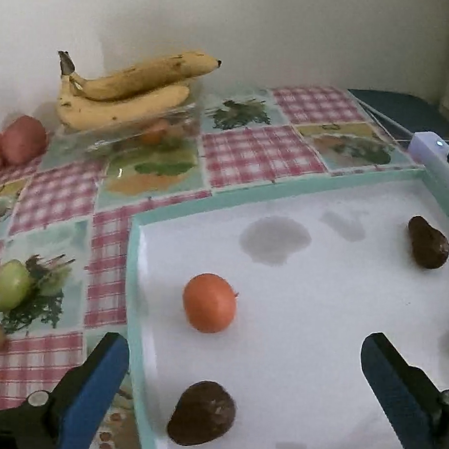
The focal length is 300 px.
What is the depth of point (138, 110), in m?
0.301
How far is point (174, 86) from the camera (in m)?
0.323
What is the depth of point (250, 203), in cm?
25.9
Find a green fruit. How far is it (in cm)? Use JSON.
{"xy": [9, 285], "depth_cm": 20.3}
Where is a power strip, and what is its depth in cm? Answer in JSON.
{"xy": [447, 166], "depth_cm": 28.8}
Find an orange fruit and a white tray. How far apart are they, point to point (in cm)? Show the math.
Orange fruit: pixel (209, 303), depth ≈ 18.4 cm
White tray: pixel (342, 191), depth ≈ 26.8 cm
Difference in the image plane ≈ 14.6 cm
Depth difference = 26.8 - 18.4 = 8.4 cm
Straight-line distance = √(difference in the image plane² + depth difference²) = √(14.6² + 8.4²) = 16.8 cm
